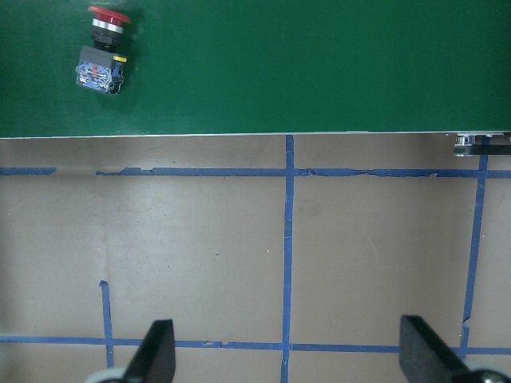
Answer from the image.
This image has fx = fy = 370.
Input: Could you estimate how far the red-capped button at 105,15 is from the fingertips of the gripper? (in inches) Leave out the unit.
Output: 14.0
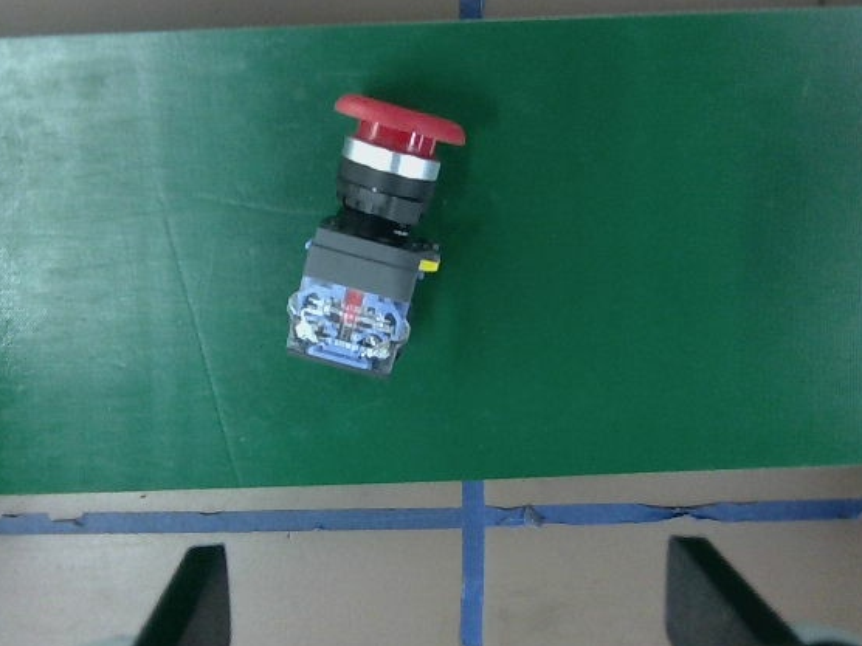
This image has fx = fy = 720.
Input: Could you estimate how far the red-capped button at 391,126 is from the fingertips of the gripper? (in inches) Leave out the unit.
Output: 4.7
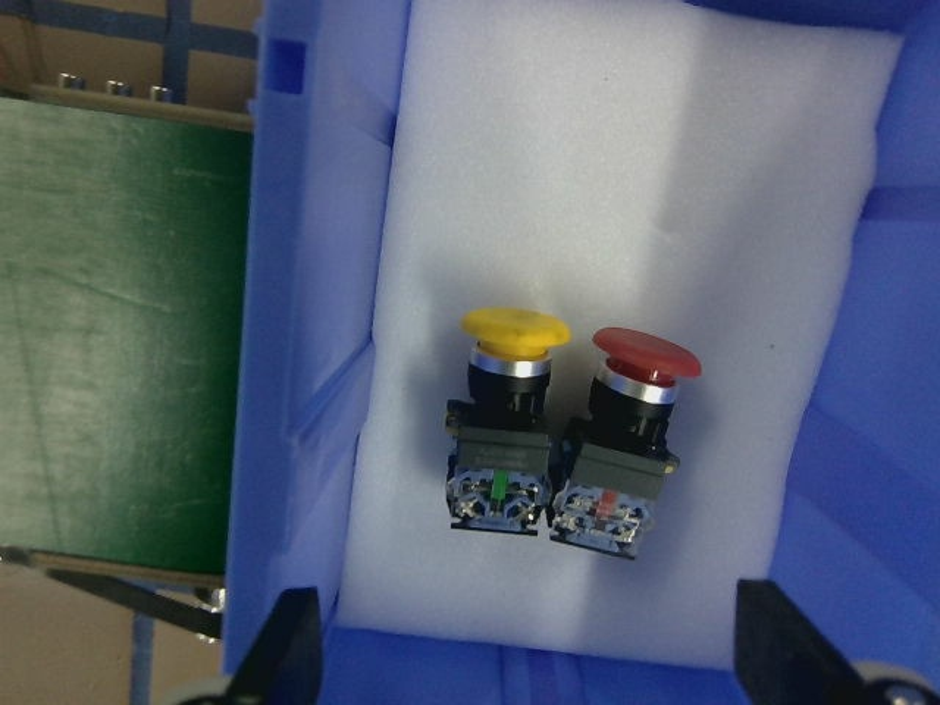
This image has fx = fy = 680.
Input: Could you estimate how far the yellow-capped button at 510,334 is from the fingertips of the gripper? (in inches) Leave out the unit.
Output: 3.7
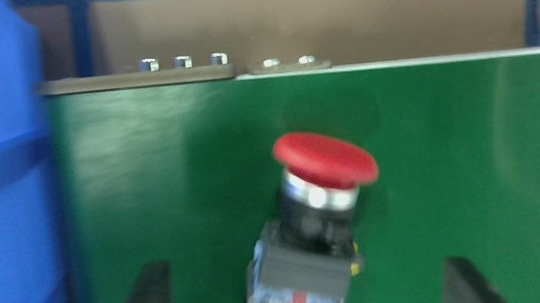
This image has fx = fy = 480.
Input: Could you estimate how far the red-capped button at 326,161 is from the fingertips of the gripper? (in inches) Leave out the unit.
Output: 2.1
